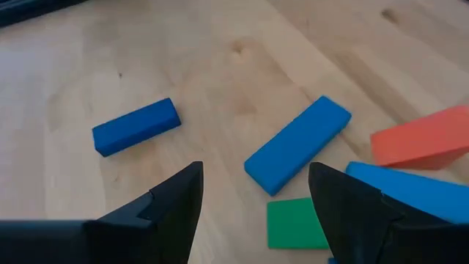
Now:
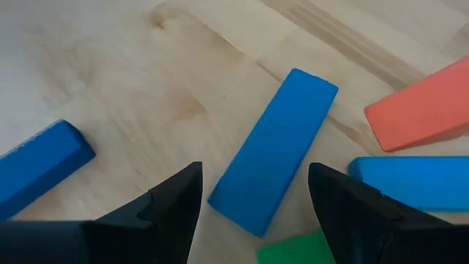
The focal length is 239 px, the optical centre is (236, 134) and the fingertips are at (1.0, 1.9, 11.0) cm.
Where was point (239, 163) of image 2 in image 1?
[269, 147]
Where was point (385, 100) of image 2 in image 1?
[386, 129]
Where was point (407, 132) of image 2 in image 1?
[396, 153]
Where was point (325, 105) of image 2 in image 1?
[338, 124]
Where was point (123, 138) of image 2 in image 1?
[200, 118]
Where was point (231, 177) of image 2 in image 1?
[262, 154]
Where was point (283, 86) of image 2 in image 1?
[312, 106]
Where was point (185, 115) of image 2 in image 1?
[241, 112]
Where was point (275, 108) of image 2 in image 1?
[301, 119]
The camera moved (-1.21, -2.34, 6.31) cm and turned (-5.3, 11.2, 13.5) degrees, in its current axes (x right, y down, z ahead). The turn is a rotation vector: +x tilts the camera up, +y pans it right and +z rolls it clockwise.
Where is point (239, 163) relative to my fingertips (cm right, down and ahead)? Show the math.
Same point in image 1: (269, 147)
Lens distortion: small
Without the rotation = (269, 147) rotated by (5.3, -11.2, -13.5) degrees = (222, 122)
Shift in y = 122 - 163 = -41 px
Pixels from centre = 122 - 134 = -12 px
Depth = (focal length × move down - pixels from centre × move ahead) / shift = (239 × (-2.34) - (-12) × 6.31) / (-41) = (-559.26 - (-75.72)) / (-41) = -483.54 / (-41) = 11.8 cm
Right of the camera = (x - centre x) × depth / focal length = (239 - 236) × 11.8 / 239 = 0.1 cm
Down from the camera = (y - centre y) × depth / focal length = (163 - 134) × 11.8 / 239 = 1.4 cm
Offset = (right, down, depth) - fingertips = (0.1, 1.4, 11.8) - (1.0, 1.9, 11.0) = (-0.9, -0.5, 0.8) cm
Would the fingertips close on that exact spot? maybe
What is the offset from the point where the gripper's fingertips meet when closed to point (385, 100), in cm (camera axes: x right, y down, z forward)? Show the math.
Same point in image 1: (386, 129)
Lens distortion: small
Without the rotation = (386, 129) rotated by (5.3, -11.2, -13.5) degrees = (322, 81)
Shift in x = 322 - 385 = -63 px
Pixels from centre = 322 - 236 = 86 px
Depth = (focal length × move right - pixels from centre × move ahead) / shift = (239 × (-1.21) - 86 × 6.31) / (-63) = (-289.19 - 542.66) / (-63) = -831.85 / (-63) = 13.2 cm
Right of the camera = (x - centre x) × depth / focal length = (385 - 236) × 13.2 / 239 = 8.2 cm
Down from the camera = (y - centre y) × depth / focal length = (100 - 134) × 13.2 / 239 = -1.9 cm
Offset = (right, down, depth) - fingertips = (8.2, -1.9, 13.2) - (1.0, 1.9, 11.0) = (7.2, -3.8, 2.2) cm
Would the fingertips close on that exact spot? no
